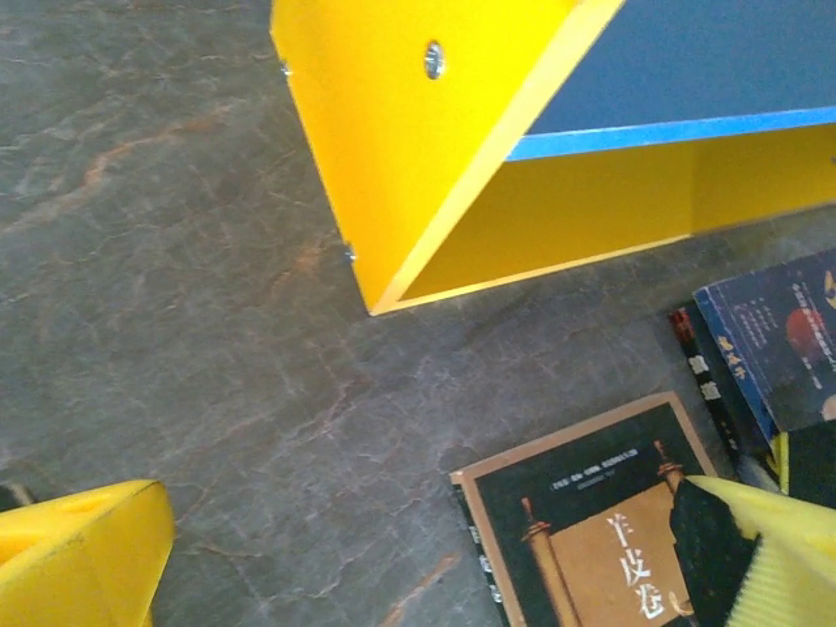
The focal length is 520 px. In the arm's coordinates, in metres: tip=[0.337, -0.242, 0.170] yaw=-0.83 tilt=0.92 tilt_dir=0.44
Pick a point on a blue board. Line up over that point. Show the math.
Blue board: pixel (681, 71)
Going straight down, the gripper lands at: (297, 527)
Offset right in the picture ≈ 0.111 m
Offset up in the picture ≈ 0.159 m
Picture right, in the arm's axes = (cos(yaw), sin(yaw)) = (cos(-0.83), sin(-0.83)) = (0.675, -0.738)
Picture up, in the arm's axes = (-sin(yaw), cos(yaw)) = (0.738, 0.675)
Move = offset right × picture right + offset up × picture up = 0.111 × (0.675, -0.738) + 0.159 × (0.738, 0.675) = (0.192, 0.025) m
Target = tip + move = (0.337, -0.242) + (0.192, 0.025) = (0.529, -0.217) m
Distance to move = √(0.192² + 0.025²) = 0.194 m
Already lined up (within 0.02 m)? 0.194 ≥ 0.02, so no
